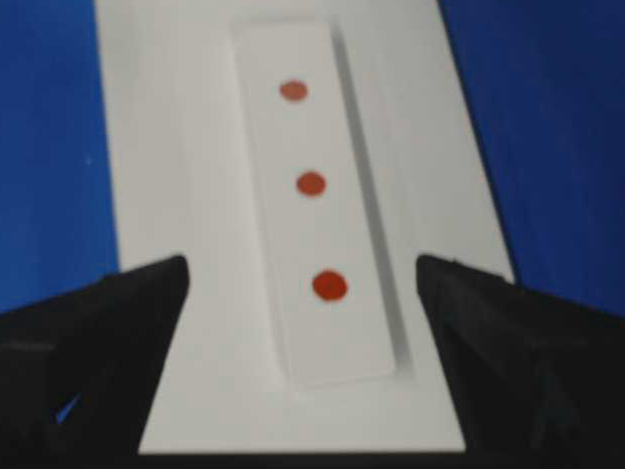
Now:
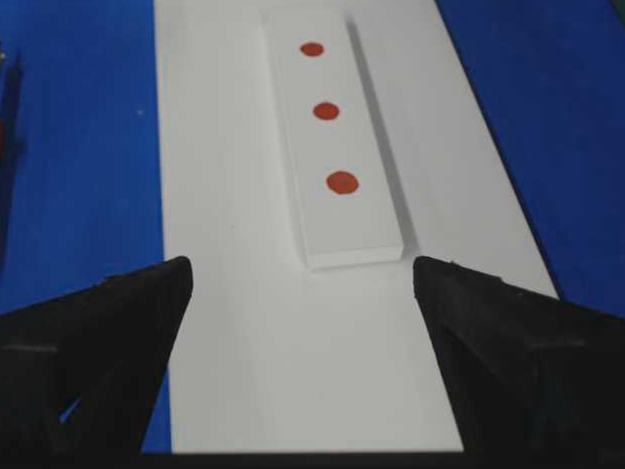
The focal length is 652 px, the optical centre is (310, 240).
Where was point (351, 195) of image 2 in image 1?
[339, 301]
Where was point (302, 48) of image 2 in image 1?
[282, 89]
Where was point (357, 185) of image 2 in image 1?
[346, 288]
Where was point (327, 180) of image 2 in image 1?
[313, 282]
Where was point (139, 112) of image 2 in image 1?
[89, 161]
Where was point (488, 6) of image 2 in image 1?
[494, 13]
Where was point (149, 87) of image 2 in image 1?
[99, 123]
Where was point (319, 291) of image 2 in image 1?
[302, 410]
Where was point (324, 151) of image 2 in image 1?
[309, 239]
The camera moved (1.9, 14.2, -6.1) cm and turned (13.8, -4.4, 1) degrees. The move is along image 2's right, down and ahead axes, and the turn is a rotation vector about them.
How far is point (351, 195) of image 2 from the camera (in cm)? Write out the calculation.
Same point in image 1: (339, 301)
Lens distortion: small
Without the rotation = (339, 301) rotated by (-13.8, 4.4, -1) degrees = (395, 466)
Parallax in y = 466 - 195 = 271 px
Pixels from centre = 466 - 240 = 226 px
Depth = (focal length * move down - pixels from centre * move ahead) / parallax = (652 * 14.2 - 226 * (-6.1)) / 271 = (9258.4 - (-1378.6)) / 271 = 10637 / 271 = 39.3 cm
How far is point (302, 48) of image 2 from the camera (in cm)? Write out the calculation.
Same point in image 1: (282, 89)
Lens distortion: small
Without the rotation = (282, 89) rotated by (-13.8, 4.4, -1) degrees = (331, 249)
Parallax in y = 249 - 48 = 201 px
Pixels from centre = 249 - 240 = 9 px
Depth = (focal length * move down - pixels from centre * move ahead) / parallax = (652 * 14.2 - 9 * (-6.1)) / 201 = (9258.4 - (-54.9)) / 201 = 9313.3 / 201 = 46.3 cm
